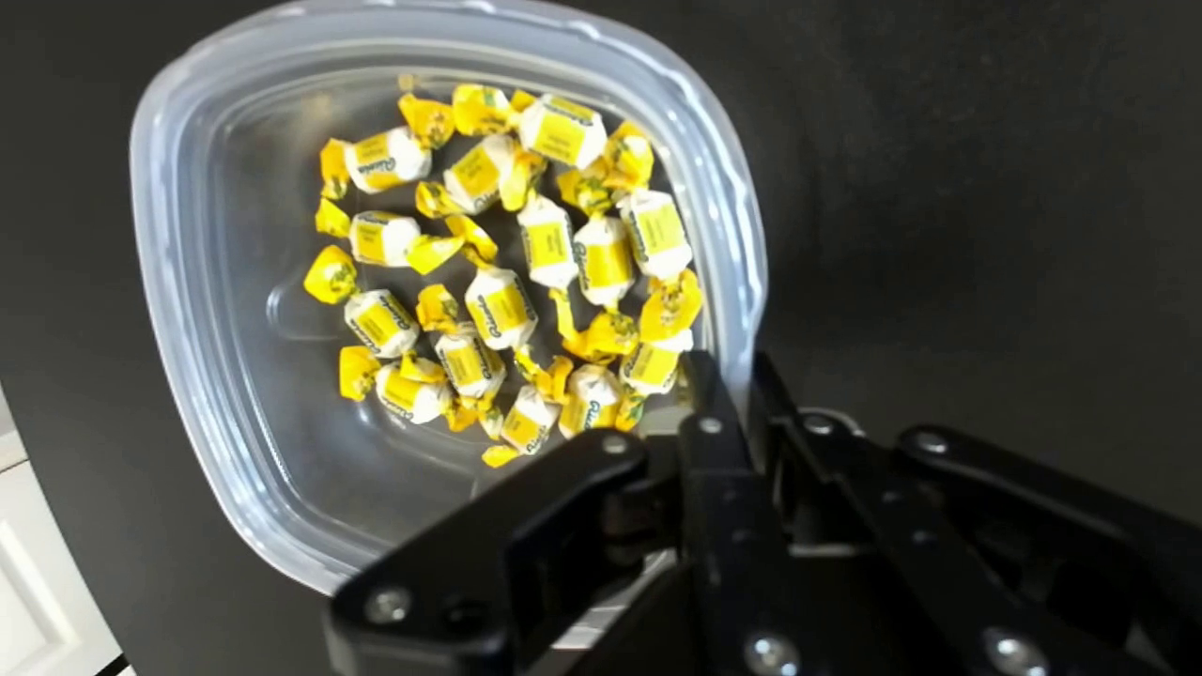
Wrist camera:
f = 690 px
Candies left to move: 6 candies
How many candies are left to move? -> There are 6 candies left to move.
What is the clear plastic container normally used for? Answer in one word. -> Storage
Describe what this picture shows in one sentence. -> A black robotic gripper is at the edge of a clear plastic container holding many yellow-and-white wrapped candies on a dark surface.
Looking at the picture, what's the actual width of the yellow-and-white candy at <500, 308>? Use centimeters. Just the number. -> 1.7
